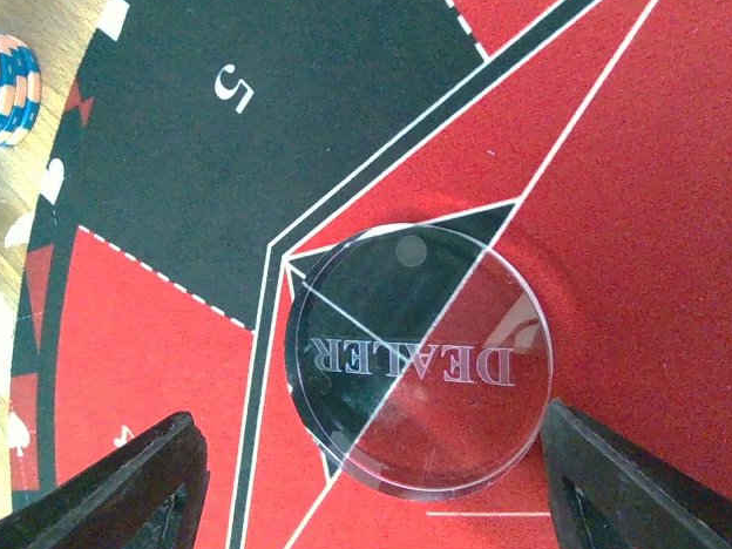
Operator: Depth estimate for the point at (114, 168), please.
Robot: Roughly 14 cm
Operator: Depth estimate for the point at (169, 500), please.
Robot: Roughly 8 cm
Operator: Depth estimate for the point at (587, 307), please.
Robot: Roughly 9 cm
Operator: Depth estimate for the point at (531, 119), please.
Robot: Roughly 9 cm
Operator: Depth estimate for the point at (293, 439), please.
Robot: Roughly 12 cm
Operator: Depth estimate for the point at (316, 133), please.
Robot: Roughly 12 cm
